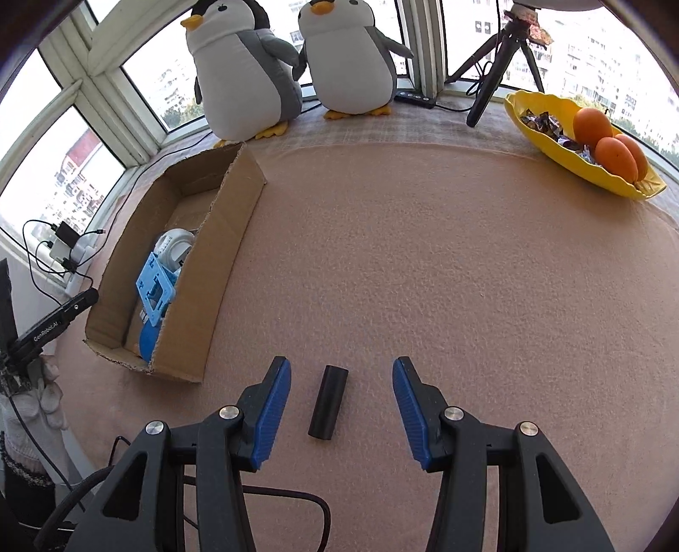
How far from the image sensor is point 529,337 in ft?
0.523

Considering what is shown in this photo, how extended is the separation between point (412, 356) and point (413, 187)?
0.549 feet

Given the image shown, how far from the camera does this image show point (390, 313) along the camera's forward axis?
19.4cm

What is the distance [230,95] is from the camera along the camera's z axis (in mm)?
291

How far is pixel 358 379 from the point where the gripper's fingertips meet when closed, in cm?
5.6

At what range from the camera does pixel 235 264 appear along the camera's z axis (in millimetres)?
250

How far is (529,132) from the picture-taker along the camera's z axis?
195 mm

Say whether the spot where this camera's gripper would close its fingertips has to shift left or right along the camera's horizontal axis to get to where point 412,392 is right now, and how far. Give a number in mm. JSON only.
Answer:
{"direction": "right", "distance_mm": 24}

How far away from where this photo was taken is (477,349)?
16.7 centimetres

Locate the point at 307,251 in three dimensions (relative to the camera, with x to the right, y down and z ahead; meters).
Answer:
(-0.030, -0.040, 0.235)

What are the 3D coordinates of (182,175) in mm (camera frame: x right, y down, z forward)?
(-226, -171, 296)

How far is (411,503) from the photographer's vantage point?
13.2 cm

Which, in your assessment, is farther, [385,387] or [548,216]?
[548,216]

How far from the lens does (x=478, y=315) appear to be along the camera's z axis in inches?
6.96

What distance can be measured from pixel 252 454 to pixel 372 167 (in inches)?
11.25

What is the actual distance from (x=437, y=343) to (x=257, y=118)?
402 mm

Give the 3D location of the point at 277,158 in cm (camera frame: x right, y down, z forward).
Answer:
(-8.6, -18.7, 31.8)

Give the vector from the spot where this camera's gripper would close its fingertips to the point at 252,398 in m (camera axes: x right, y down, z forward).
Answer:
(-0.033, 0.000, -0.044)

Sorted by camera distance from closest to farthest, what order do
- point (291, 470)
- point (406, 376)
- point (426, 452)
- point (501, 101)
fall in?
point (426, 452) < point (406, 376) < point (291, 470) < point (501, 101)

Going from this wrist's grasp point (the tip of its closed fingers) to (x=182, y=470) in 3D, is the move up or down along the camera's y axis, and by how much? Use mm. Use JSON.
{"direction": "down", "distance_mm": 20}

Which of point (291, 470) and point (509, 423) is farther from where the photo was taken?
point (291, 470)

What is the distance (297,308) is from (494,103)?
45.2 cm

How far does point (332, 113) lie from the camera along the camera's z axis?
336 millimetres

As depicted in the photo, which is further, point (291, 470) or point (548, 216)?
point (548, 216)

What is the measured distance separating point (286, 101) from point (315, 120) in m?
0.059

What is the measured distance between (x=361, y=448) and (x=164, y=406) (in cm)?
19.5

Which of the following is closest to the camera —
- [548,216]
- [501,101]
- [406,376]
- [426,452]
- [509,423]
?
[426,452]
